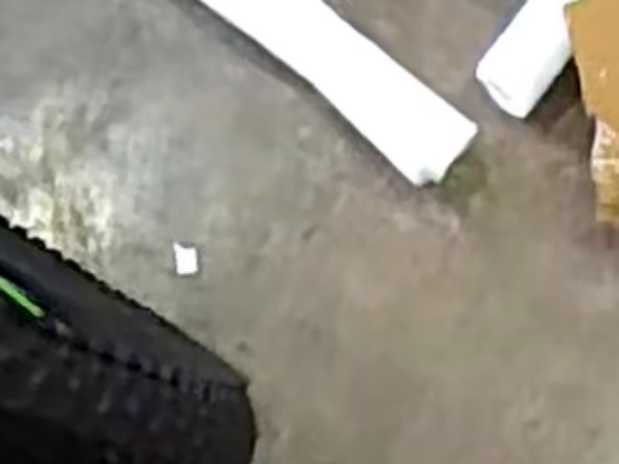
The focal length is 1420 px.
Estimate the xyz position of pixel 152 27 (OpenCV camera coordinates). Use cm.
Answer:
(-10.0, -13.0, 90.2)

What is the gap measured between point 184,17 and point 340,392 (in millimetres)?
264

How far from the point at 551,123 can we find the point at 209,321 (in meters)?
0.241

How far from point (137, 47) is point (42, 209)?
127 millimetres

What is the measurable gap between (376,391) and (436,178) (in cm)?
13.0

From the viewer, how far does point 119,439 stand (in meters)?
0.470

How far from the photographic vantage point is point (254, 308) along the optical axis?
0.821 m

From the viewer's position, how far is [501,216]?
841 millimetres

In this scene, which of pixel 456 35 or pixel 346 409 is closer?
pixel 346 409

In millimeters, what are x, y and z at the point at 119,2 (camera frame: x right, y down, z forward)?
(-122, -148, 911)

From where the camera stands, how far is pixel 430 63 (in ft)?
2.895

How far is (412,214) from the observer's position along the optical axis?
84.5cm

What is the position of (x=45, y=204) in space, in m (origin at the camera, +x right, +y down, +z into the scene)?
(-0.157, -0.017, 0.849)

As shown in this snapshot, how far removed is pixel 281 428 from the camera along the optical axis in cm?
79.2

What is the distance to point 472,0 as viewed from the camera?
2.979 ft

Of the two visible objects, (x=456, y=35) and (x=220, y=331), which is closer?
(x=220, y=331)

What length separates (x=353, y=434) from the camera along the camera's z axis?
79.0 cm

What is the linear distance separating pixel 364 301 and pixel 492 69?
0.166 m

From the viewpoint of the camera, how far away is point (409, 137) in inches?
33.26

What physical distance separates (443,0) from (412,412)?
275mm
